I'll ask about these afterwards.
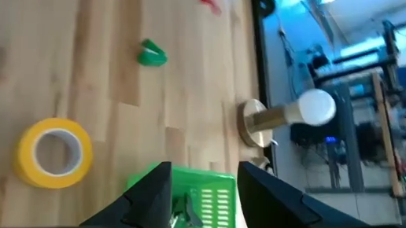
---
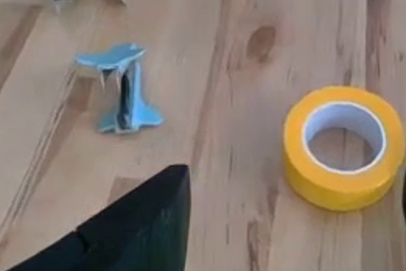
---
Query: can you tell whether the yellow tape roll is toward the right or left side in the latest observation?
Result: right
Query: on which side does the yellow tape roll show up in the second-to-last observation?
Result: left
